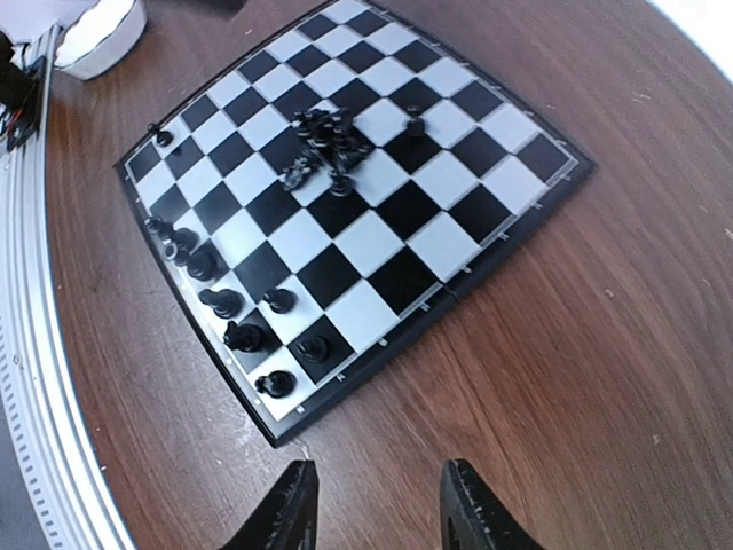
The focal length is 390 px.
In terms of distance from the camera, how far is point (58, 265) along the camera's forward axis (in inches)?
11.54

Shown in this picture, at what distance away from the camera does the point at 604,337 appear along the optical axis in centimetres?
21.8

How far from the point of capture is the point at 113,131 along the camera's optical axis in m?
0.324

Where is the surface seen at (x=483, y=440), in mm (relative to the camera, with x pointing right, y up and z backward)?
(68, -102, -214)

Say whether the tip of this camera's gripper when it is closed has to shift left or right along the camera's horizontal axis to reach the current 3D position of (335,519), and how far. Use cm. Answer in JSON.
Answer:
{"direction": "left", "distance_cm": 2.5}

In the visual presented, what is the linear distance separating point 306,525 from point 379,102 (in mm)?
261

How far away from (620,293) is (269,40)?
34.9 centimetres

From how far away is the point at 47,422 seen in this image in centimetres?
25.3

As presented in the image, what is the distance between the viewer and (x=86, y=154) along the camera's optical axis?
324 millimetres

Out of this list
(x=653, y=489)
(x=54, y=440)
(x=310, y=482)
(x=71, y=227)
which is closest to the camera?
(x=310, y=482)

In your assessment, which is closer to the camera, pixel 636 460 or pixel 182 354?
pixel 636 460

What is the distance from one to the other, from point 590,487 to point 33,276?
0.514 metres

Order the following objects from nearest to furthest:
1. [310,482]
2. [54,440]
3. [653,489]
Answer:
1. [310,482]
2. [653,489]
3. [54,440]

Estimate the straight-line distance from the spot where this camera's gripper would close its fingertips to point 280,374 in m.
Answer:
0.138

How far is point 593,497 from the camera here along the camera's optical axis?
0.633 feet

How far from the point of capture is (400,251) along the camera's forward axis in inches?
9.19

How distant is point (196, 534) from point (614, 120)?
1.473 ft

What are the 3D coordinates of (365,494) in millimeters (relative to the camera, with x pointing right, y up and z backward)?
(-4, -138, -215)

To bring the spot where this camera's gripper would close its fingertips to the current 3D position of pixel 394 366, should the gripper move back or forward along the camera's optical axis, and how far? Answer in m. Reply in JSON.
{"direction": "forward", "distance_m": 0.141}

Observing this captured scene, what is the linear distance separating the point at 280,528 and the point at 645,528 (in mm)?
267

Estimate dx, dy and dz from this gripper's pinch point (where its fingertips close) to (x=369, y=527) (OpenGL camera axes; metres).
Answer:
(-0.003, -0.106, -0.116)

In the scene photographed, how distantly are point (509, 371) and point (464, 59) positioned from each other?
0.755 feet

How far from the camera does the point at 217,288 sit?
24.4 centimetres

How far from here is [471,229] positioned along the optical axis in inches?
9.10

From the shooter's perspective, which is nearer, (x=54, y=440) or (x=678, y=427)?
(x=678, y=427)

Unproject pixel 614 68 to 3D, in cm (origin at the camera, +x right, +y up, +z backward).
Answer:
(21.5, 18.1, -26.7)
